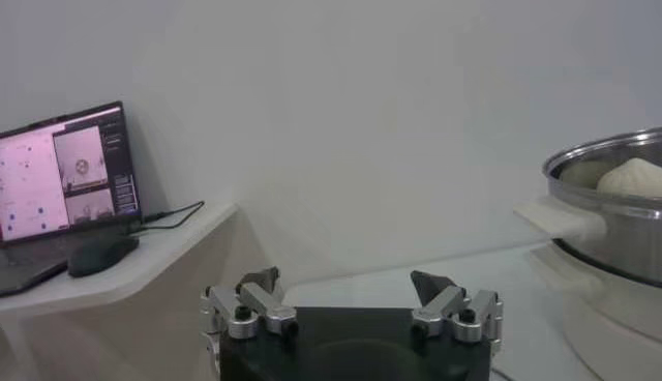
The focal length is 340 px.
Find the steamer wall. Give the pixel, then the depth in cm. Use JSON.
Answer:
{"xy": [610, 222], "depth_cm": 27.7}

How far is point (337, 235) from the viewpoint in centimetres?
71.6

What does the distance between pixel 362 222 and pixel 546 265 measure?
1.283 feet

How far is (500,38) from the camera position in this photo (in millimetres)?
610

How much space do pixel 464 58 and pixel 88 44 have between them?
737 millimetres

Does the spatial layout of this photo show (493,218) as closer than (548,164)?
No

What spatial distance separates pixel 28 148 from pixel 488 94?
3.067 ft

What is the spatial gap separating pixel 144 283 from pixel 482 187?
59.7 centimetres

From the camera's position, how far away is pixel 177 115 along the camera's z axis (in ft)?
2.270

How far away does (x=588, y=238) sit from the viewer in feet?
0.957

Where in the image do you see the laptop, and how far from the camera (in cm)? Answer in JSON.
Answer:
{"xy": [62, 170], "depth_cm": 69.6}

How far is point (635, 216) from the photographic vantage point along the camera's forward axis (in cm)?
26.0

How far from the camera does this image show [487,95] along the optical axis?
0.632 metres

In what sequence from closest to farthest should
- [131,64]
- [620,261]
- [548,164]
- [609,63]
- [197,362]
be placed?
[620,261]
[548,164]
[609,63]
[131,64]
[197,362]

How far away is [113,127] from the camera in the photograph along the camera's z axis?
68.1cm

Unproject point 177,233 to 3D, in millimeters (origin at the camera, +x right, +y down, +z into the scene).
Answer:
(-252, 61, 557)

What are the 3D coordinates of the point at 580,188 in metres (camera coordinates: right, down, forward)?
(0.222, -0.006, 0.301)

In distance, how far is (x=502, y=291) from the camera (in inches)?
21.21

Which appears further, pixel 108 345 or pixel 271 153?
pixel 108 345
